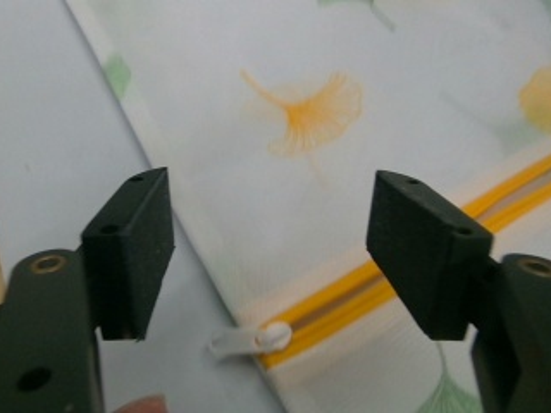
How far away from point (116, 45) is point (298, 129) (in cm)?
10.3

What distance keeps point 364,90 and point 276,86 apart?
4.2 cm

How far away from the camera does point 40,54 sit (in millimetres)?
173

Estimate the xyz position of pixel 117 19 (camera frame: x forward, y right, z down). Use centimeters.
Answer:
(19.1, -8.4, -9.9)

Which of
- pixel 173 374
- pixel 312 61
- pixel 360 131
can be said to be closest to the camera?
pixel 173 374

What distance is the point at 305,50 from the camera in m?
0.192

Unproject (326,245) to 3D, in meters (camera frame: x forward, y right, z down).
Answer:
(0.139, 0.018, 0.014)

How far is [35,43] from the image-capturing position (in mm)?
176

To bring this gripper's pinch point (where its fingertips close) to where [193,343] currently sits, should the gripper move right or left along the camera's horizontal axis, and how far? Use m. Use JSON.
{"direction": "left", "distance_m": 0.022}

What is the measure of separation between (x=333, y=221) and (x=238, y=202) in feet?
0.121

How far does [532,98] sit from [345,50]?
0.092m

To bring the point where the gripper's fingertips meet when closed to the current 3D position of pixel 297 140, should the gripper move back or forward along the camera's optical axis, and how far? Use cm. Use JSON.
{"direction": "forward", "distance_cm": 5.4}

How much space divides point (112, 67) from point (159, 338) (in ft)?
0.426

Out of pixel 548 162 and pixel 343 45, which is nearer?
pixel 548 162

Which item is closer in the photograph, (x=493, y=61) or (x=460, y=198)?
(x=460, y=198)

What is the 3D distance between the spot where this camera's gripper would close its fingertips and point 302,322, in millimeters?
48

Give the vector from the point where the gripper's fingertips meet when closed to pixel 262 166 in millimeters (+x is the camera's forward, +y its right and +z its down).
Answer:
(46, -2, -12)

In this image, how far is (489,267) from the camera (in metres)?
0.079

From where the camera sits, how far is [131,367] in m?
0.111

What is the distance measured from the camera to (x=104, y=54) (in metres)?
0.178

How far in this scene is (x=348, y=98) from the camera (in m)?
0.178

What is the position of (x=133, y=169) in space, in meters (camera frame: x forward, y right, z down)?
(0.148, -0.058, -0.015)

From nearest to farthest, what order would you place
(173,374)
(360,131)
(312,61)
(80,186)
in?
(173,374) → (80,186) → (360,131) → (312,61)

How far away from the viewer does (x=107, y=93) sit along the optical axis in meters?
0.166

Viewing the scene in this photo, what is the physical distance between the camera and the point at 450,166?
0.535 ft

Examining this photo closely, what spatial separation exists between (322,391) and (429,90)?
14.4 cm

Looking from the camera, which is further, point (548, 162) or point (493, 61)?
point (493, 61)
